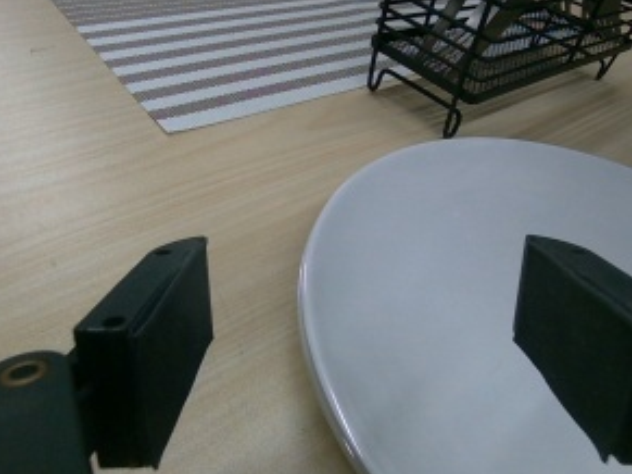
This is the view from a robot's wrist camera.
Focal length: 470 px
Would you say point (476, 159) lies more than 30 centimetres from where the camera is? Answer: nope
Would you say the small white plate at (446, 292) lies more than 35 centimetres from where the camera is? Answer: nope
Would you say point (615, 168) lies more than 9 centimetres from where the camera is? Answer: yep
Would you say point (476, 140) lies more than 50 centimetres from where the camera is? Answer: nope
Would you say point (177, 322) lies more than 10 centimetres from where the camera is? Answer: nope
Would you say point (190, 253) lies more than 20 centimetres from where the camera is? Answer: nope
